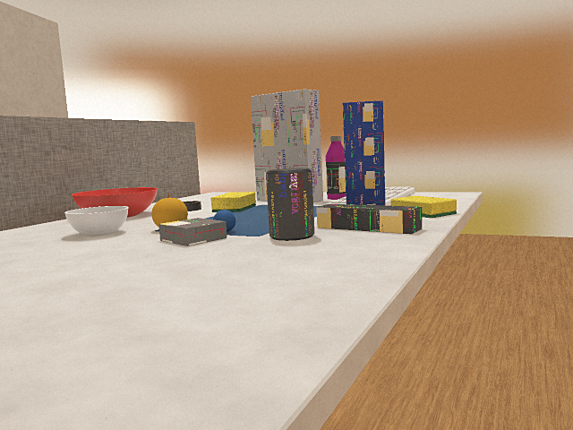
Operator: What's the front-to-back distance from the box at 364,152 to the bowl at 129,200, relative to the camera?
Robot: 222 millimetres
Operator: depth check: pixel 175,206 vs the bottle at 335,169, which is farther
Robot: the bottle at 335,169
Operator: What's the depth to pixel 363,216?
Robot: 817 millimetres
Operator: Compute the depth of pixel 17,246 in camera coordinates.
Robot: 851 millimetres
Operator: Which has the larger distance to the camera, pixel 397,411 or pixel 157,183?
Robot: pixel 397,411
Operator: Estimate the distance from the camera to pixel 379,221.
Robot: 801 millimetres
Operator: I'd like the distance from the camera to pixel 363,413.
Robot: 1881 millimetres
Operator: Please determine how far apart the bottle at 335,169 and pixel 17,246 are.
Robot: 736 millimetres
